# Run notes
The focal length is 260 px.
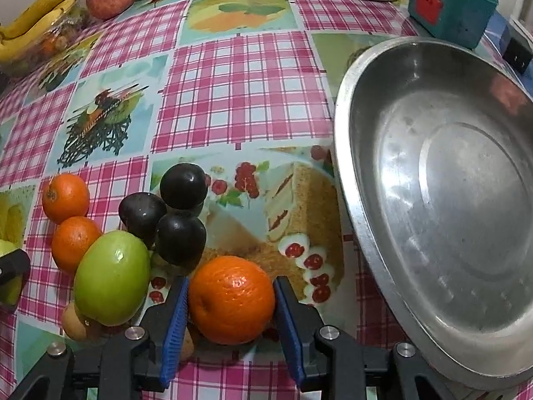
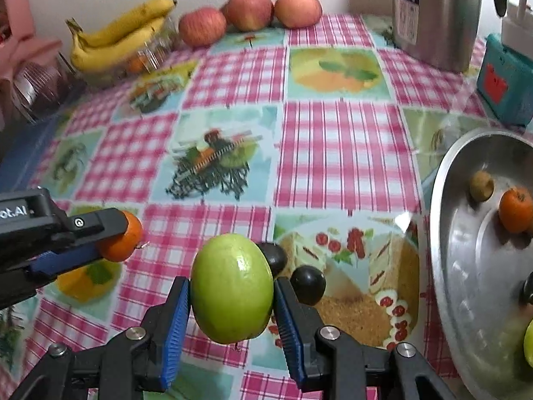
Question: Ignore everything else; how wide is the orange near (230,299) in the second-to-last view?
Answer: 3.6cm

